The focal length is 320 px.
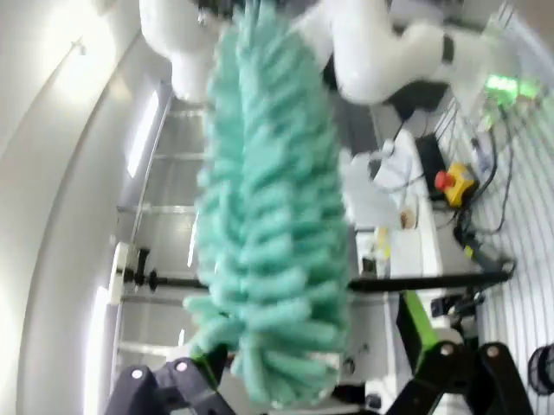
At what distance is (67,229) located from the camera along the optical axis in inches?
57.34

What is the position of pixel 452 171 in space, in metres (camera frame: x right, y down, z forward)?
(0.402, -0.101, 0.621)

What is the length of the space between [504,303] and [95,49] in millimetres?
2272

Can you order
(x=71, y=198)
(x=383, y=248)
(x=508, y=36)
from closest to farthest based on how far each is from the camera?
(x=508, y=36)
(x=383, y=248)
(x=71, y=198)

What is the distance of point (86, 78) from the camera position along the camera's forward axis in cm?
154.8

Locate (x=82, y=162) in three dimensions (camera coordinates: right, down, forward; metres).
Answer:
(-1.082, -0.310, 1.566)

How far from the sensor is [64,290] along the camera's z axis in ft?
4.621

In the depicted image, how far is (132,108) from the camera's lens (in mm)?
1946

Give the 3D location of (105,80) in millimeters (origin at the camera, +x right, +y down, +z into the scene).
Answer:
(-1063, -870, 1690)

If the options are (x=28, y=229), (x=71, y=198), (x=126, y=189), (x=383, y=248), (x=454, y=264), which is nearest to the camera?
(x=454, y=264)

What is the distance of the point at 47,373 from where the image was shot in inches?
47.31

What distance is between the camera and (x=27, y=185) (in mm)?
1208

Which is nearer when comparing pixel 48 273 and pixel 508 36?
pixel 508 36

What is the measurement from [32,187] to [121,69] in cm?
104.6

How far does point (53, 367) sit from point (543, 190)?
6.564 feet

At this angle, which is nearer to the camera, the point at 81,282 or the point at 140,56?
the point at 81,282

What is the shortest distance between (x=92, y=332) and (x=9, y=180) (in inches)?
38.22

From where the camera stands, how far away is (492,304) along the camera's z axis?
449 mm

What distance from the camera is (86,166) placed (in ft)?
5.216

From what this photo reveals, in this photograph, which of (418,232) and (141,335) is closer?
(418,232)

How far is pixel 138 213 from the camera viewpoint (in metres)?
1.950

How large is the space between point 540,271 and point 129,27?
2.565 metres

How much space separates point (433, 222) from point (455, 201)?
0.084m
